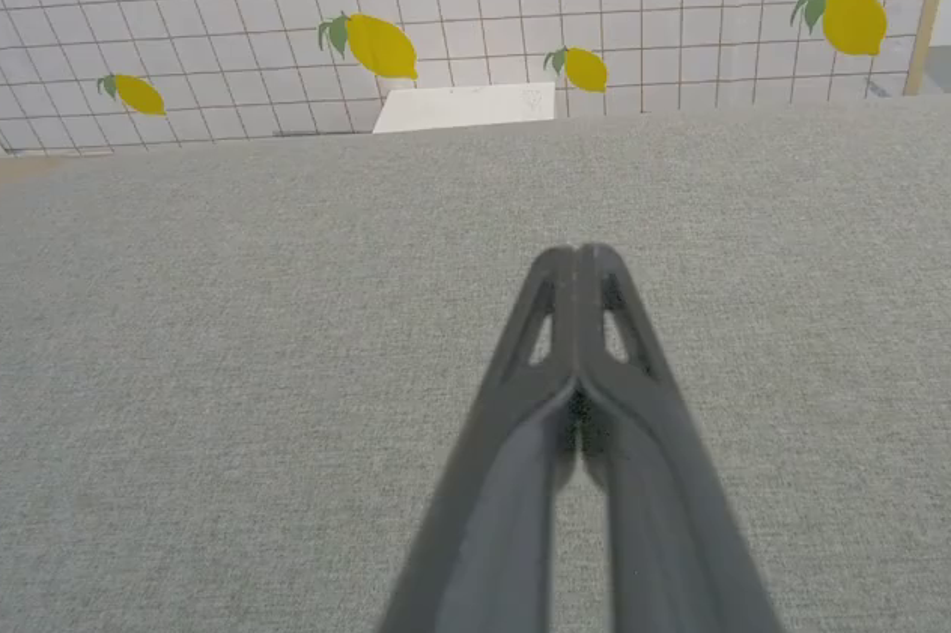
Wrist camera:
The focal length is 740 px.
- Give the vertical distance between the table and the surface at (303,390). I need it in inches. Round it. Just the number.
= 0
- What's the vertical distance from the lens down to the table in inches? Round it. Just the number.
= 9
